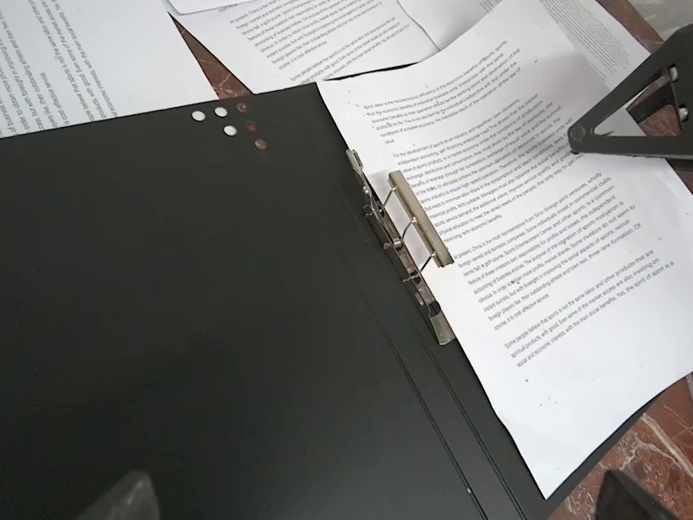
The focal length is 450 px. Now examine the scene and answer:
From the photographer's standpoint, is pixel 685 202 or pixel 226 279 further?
pixel 685 202

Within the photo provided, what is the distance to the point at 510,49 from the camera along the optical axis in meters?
0.421

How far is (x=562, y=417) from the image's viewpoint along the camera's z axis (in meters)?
0.278

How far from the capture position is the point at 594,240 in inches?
13.89

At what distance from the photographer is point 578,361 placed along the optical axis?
29.9 cm

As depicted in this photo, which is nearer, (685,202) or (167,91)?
(167,91)

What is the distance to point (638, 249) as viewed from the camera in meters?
0.364

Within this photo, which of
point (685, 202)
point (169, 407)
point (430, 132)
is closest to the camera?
point (169, 407)

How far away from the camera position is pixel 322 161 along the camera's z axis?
30.8 cm

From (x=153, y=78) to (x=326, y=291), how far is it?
0.572ft

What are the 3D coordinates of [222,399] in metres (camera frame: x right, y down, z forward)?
(-0.060, 0.064, 0.230)

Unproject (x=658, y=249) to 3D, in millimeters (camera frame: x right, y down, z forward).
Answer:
(270, -9, 372)

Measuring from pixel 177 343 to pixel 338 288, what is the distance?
9.2 centimetres

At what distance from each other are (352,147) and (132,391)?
0.192 metres

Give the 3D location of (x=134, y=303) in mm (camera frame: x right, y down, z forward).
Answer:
(-106, 20, 237)

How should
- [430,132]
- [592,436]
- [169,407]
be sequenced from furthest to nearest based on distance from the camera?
[430,132] > [592,436] > [169,407]

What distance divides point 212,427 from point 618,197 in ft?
1.207

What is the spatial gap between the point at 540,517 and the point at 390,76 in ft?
1.003

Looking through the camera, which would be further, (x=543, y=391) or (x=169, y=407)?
(x=543, y=391)

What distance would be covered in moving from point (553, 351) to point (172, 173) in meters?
0.266

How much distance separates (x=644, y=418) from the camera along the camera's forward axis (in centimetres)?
29.8

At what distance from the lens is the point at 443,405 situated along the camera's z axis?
26.1 cm

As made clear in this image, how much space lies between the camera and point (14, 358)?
0.214 meters
